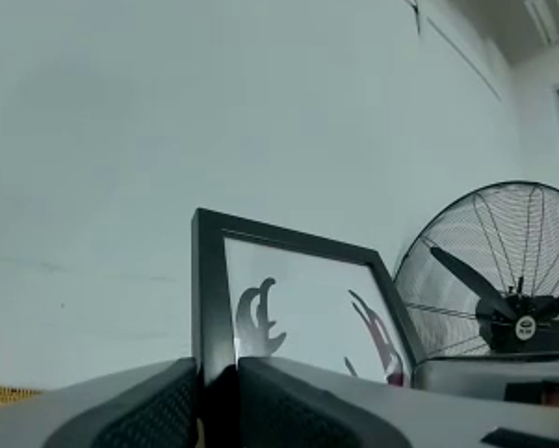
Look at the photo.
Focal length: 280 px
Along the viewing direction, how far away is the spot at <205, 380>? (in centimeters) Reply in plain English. Close to 10.6 cm.
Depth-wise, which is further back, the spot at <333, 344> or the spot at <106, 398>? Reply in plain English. My answer is the spot at <333, 344>.
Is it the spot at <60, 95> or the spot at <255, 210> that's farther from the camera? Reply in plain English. That's the spot at <255, 210>.
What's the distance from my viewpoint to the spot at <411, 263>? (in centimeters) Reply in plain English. 77.9 cm or so.
